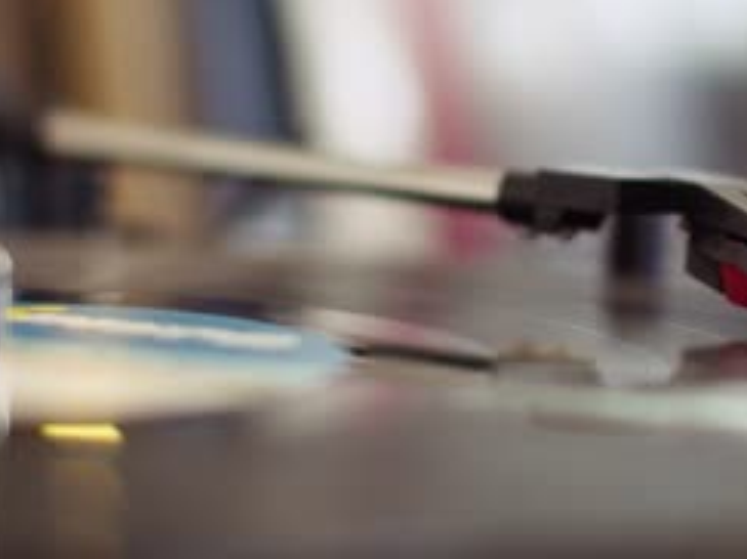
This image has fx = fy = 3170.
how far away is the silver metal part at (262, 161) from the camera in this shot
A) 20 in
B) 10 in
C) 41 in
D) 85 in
A

